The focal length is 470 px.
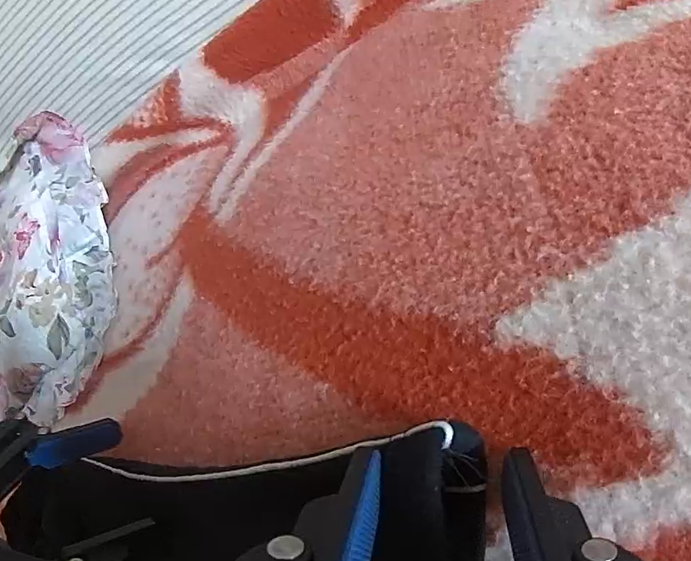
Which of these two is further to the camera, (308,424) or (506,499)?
(308,424)

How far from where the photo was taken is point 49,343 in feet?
1.264

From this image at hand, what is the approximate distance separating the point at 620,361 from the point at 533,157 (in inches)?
3.10

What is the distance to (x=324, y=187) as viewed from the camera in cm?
22.4

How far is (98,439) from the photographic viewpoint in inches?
9.25

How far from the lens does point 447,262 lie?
0.157 m

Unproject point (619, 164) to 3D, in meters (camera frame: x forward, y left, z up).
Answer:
(0.128, -0.084, 0.039)

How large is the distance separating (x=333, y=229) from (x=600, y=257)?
0.116m

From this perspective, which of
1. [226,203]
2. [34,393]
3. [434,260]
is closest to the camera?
[434,260]

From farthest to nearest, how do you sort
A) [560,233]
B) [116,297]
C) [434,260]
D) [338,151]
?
[116,297] > [338,151] > [434,260] > [560,233]

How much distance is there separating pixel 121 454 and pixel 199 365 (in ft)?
0.365

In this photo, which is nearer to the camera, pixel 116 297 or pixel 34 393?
pixel 116 297

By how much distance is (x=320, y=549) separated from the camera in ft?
0.249

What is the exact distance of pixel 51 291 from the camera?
38.4 cm

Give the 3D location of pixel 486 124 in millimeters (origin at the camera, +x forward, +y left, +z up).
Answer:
(174, -53, 63)

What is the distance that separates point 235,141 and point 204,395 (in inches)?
8.12

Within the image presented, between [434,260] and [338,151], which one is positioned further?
[338,151]

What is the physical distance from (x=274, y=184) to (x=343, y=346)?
0.397ft

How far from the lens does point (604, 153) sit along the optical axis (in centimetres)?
13.3

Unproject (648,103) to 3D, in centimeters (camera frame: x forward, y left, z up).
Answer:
(13.0, -9.9, 6.5)

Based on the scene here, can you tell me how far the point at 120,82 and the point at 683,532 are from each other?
48.3cm

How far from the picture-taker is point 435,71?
8.50 inches

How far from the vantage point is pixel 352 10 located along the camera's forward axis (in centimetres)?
32.9
